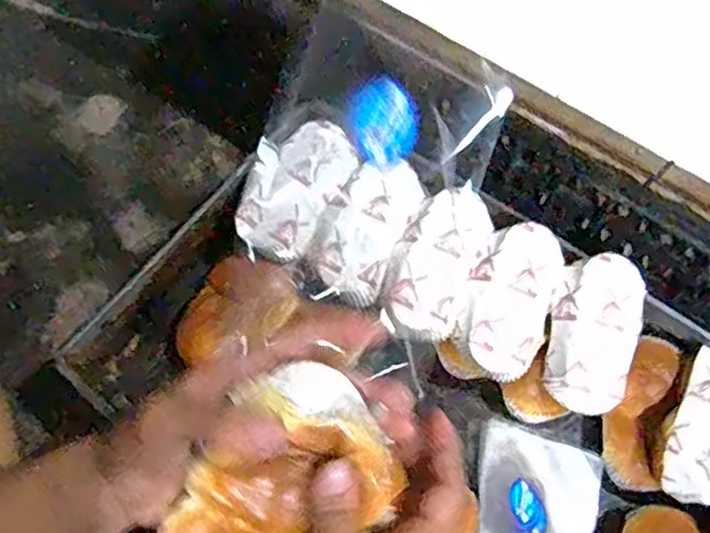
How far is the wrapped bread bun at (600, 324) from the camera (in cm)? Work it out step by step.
Opposite edges: (614, 253), (570, 412)
Real size ≈ 14.7 cm
Size in the image = √((614 − 570)² + (412 − 253)²) = 165 px
Focal length ≈ 670 px
Distance = focal length × real size ÷ size in the image = 670 × 14.7 ÷ 165 = 59.7 cm
